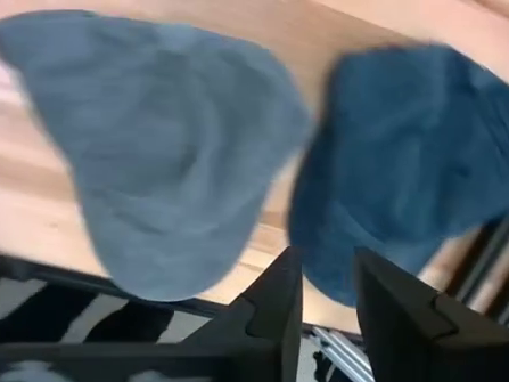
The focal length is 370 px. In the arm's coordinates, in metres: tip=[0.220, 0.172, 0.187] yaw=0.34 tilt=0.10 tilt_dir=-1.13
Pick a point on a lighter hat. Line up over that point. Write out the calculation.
Lighter hat: pixel (154, 148)
Going straight down, the gripper lands at: (311, 115)
Error right in the image ≈ -0.112 m
Error up in the image ≈ -0.016 m
Image right, in the arm's axes = (cos(yaw), sin(yaw)) = (cos(0.34), sin(0.34)) = (0.943, 0.333)
Image up, in the arm's axes = (-sin(yaw), cos(yaw)) = (-0.333, 0.943)
Move = error right * image right + error up * image up = -0.112 * (0.943, 0.333) + (-0.016) * (-0.333, 0.943) = (-0.100, -0.052) m
Goal = tip + move = (0.220, 0.172) + (-0.100, -0.052) = (0.120, 0.120) m
Distance to move = sqrt((-0.100)^2 + (-0.052)^2) = 0.113 m
Lined up to begin with (within 0.02 m)? 0.113 >= 0.02, so no
